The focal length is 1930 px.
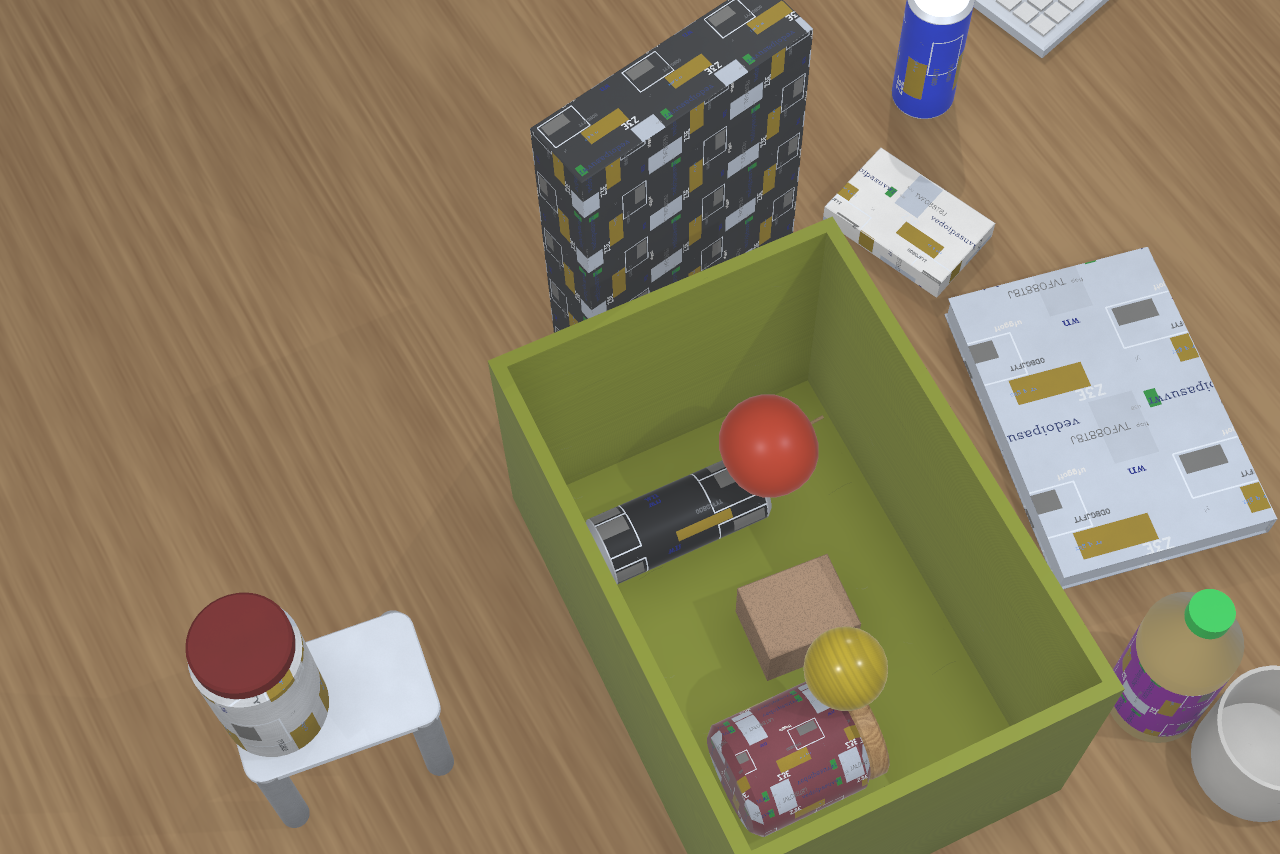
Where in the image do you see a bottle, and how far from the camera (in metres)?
(1177, 664), 1.273 metres

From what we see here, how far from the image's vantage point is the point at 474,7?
5.564 ft

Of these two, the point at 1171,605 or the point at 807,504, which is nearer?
the point at 1171,605

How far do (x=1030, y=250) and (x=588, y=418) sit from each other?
16.48 inches

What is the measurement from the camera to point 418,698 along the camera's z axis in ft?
4.244

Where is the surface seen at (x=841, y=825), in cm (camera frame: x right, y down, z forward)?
(11.9, 23.6, 114.1)

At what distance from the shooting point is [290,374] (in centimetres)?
153.4

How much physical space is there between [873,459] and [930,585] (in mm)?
103

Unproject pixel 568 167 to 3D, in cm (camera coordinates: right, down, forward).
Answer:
(-4.7, -17.1, 127.3)

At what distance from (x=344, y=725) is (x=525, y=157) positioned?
55.3cm

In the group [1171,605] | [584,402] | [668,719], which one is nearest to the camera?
[668,719]

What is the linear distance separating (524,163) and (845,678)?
1.872 feet

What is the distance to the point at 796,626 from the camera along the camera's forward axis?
1377mm

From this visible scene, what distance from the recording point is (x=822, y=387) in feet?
4.887

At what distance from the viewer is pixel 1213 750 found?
4.354ft

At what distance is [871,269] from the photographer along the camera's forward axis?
61.75 inches

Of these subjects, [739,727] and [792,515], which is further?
[792,515]

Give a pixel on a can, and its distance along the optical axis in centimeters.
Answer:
(674, 521), 141.3 centimeters

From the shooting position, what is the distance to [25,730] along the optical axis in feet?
4.612
